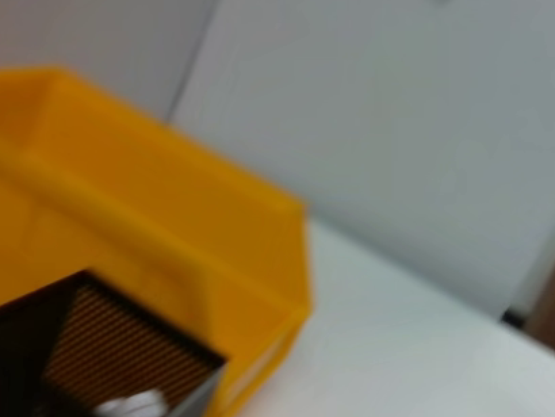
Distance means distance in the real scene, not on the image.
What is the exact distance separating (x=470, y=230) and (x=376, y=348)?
231 mm

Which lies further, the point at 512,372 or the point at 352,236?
the point at 352,236

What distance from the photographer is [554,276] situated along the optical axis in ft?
8.47

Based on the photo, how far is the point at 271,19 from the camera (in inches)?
32.77

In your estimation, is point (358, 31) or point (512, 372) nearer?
point (512, 372)

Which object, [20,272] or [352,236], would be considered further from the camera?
[352,236]

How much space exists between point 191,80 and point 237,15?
85 mm

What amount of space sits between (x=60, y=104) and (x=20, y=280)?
15.1cm

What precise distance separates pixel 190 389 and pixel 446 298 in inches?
19.77

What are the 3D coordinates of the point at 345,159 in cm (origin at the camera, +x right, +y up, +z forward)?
(7.0, 5.1, 84.6)

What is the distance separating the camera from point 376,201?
84.7 centimetres

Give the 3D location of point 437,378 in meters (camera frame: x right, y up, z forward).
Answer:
(0.126, -0.133, 0.645)

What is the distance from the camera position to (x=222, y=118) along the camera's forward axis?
873 millimetres

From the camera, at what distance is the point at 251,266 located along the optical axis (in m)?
0.52

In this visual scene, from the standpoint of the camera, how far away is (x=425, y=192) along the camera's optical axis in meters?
0.83

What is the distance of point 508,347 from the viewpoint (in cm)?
75.5

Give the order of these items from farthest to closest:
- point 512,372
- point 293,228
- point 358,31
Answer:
point 358,31 > point 512,372 > point 293,228

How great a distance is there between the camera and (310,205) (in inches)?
34.16

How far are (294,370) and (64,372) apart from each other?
0.24 meters

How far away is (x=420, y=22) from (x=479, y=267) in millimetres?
254

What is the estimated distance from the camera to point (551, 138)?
782 mm

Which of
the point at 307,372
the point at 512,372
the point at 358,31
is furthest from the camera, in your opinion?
the point at 358,31

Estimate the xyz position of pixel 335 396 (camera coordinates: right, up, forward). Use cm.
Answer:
(3.9, -12.7, 56.1)
